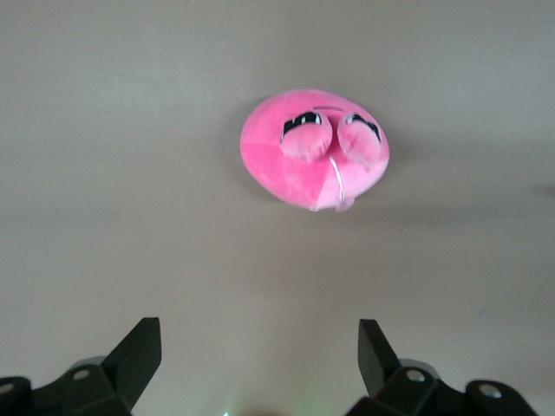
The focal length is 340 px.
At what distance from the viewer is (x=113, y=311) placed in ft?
1.98

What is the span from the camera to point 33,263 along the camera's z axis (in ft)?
1.90

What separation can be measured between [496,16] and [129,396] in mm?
583

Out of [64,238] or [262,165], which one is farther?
[64,238]

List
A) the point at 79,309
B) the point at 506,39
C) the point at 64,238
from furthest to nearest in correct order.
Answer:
the point at 79,309, the point at 64,238, the point at 506,39

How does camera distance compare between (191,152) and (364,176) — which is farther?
(191,152)

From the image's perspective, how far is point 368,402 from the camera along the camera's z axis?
0.282ft

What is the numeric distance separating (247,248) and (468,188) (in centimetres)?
36.3

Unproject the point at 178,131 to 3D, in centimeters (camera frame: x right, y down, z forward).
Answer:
(-15.4, -12.2, 50.7)

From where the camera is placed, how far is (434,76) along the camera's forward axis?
1.559 ft

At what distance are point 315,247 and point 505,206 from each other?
12.07 inches

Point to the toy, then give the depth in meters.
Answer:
(314, 149), 0.337 meters

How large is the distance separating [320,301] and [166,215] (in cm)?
29.8

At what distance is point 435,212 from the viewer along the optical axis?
53.3 centimetres

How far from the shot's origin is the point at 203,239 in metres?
0.56

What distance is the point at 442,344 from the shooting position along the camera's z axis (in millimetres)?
603

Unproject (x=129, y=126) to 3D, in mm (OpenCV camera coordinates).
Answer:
(-229, -129, 507)

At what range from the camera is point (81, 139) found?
20.28 inches
